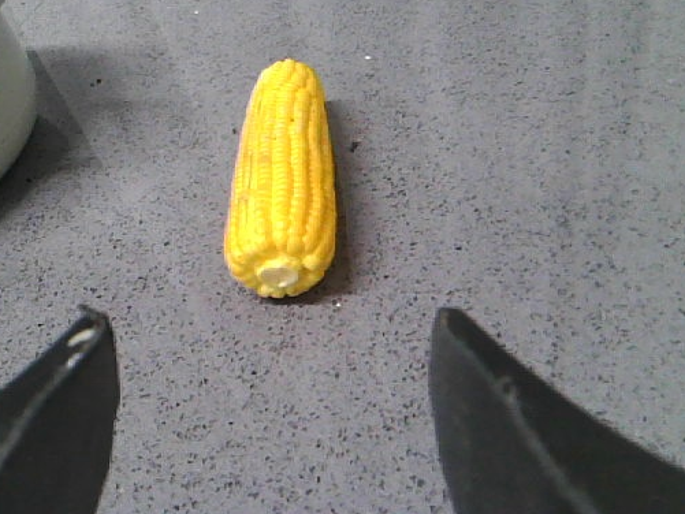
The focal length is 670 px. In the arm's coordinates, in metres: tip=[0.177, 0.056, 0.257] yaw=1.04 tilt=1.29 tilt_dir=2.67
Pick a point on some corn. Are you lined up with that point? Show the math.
Corn: at (282, 179)
Going straight down, the gripper lands: below the image
Error right in the image: about -0.013 m
Error up in the image: about 0.166 m
Image right, in the arm's axes = (cos(yaw), sin(yaw)) = (cos(1.04), sin(1.04)) = (0.506, 0.862)
Image up, in the arm's axes = (-sin(yaw), cos(yaw)) = (-0.862, 0.506)
Move = error right * image right + error up * image up = -0.013 * (0.506, 0.862) + 0.166 * (-0.862, 0.506) = (-0.150, 0.073) m
Goal = tip + move = (0.177, 0.056) + (-0.150, 0.073) = (0.027, 0.129) m
Length of the move = sqrt((-0.150)^2 + 0.073^2) = 0.167 m
Lined up (within 0.02 m)? 0.167 >= 0.02, so no
